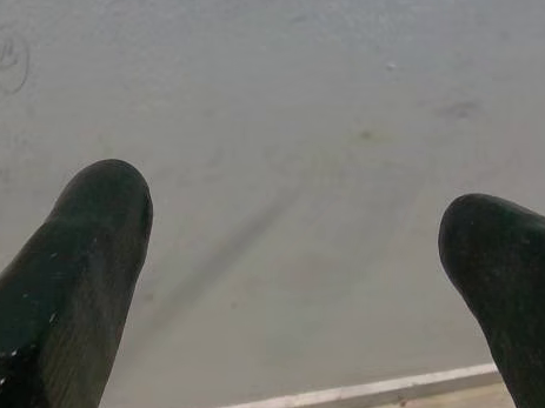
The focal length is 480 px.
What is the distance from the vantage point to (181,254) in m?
0.407

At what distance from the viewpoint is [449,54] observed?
12.09 inches

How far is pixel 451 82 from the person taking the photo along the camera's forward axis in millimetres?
328

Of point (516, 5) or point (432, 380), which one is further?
point (432, 380)

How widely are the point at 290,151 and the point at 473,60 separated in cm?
13.9

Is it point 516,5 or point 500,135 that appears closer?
point 516,5

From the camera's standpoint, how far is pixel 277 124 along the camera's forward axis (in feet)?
1.048

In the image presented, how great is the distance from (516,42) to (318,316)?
1.201ft

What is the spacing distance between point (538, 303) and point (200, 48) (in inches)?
9.03

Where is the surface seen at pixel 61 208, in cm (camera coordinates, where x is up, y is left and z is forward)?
(-0.1, 3.6, 8.1)

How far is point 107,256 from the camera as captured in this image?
2.96 inches

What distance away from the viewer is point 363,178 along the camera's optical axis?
0.386m

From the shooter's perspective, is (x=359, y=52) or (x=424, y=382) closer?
(x=359, y=52)

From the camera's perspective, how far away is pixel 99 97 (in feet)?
0.887

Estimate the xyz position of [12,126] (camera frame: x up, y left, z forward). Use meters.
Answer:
(0.045, 0.152, 0.272)

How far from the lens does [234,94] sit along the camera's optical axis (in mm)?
292

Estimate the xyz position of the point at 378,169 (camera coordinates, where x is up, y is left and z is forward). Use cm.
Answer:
(2.7, -8.4, 38.2)

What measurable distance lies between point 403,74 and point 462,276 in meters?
0.241

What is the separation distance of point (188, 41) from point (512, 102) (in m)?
0.248

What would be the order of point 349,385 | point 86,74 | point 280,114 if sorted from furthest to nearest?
point 349,385 > point 280,114 > point 86,74

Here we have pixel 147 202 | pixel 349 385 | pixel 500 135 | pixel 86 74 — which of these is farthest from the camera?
pixel 349 385

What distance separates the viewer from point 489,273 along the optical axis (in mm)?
87
